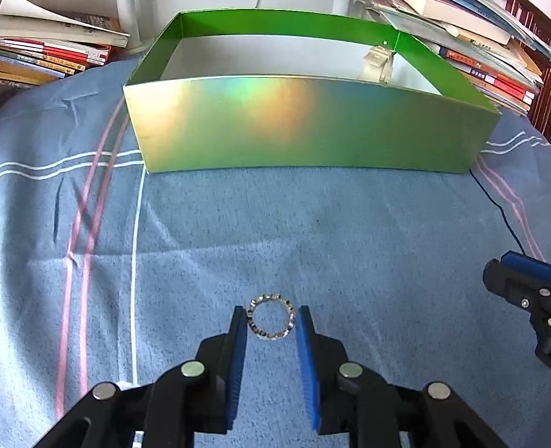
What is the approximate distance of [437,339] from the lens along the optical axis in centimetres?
13.9

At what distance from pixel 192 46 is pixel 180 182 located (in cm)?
20.1

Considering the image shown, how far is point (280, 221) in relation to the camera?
17.9cm

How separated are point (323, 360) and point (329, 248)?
0.305 ft

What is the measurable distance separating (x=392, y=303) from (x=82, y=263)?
0.184 m

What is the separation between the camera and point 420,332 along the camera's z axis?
0.141 m

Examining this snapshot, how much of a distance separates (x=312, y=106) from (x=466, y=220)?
0.147 m

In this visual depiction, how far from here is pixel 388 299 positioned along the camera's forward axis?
0.501ft

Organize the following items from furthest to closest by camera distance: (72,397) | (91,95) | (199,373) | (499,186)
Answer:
1. (91,95)
2. (499,186)
3. (72,397)
4. (199,373)

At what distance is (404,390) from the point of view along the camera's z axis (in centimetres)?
7.0

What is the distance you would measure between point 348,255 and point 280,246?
40mm

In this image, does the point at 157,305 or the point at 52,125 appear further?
the point at 52,125

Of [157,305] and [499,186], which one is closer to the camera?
[157,305]

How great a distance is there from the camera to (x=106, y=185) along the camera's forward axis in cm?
18.8

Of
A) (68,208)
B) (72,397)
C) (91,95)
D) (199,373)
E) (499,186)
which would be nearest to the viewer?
(199,373)

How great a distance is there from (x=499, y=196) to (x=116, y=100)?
396 millimetres

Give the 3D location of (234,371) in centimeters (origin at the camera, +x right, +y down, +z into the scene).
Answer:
(-1.3, 4.5, 8.1)

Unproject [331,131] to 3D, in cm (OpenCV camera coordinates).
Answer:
(3.7, -6.1, 18.4)

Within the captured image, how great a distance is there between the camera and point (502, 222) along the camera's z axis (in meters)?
0.198

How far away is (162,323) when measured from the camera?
0.135 meters

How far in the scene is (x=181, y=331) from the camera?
134mm

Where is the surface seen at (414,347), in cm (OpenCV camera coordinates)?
(7.6, 6.6, 13.6)

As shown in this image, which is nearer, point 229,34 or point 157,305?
point 157,305
